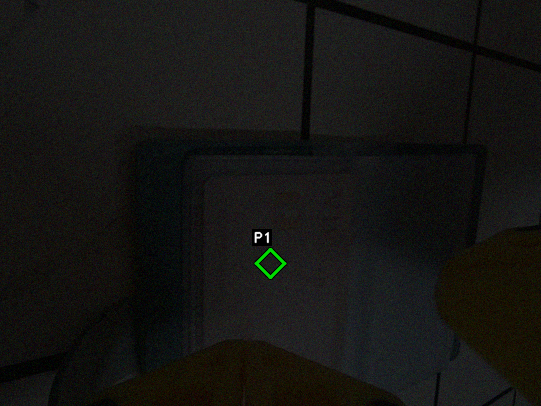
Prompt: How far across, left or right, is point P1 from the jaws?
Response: 0.8 centimeters right.

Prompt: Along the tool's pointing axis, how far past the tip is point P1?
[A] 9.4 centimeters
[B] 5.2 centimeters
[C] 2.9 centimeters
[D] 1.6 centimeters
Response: [C]

